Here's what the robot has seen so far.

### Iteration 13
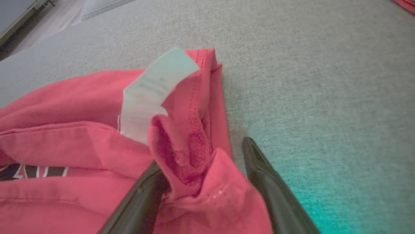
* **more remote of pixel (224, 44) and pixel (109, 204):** Pixel (224, 44)
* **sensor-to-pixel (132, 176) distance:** 9.5 cm

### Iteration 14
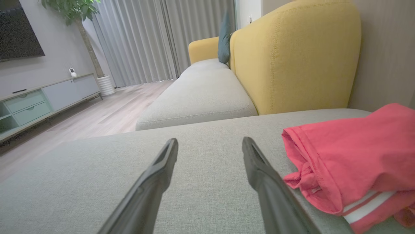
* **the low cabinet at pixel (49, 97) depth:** 196.5 cm

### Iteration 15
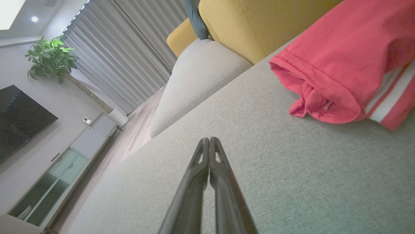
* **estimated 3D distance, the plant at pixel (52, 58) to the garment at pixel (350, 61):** 386.3 cm
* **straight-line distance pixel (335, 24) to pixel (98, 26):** 423.6 cm
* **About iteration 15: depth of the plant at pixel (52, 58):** 257.9 cm
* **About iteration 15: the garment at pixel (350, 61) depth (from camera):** 14.8 cm
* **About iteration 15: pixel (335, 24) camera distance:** 17.7 cm
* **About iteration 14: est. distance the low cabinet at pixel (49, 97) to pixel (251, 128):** 268.5 cm
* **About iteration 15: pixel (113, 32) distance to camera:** 319.0 cm
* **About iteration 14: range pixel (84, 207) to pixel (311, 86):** 68.9 cm
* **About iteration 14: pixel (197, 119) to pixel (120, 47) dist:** 387.3 cm
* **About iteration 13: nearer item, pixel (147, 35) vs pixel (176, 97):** Pixel (176, 97)
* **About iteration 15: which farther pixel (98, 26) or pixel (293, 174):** Pixel (98, 26)
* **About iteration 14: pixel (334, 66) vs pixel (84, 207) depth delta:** 23.5 cm
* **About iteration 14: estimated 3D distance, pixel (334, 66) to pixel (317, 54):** 7.3 cm
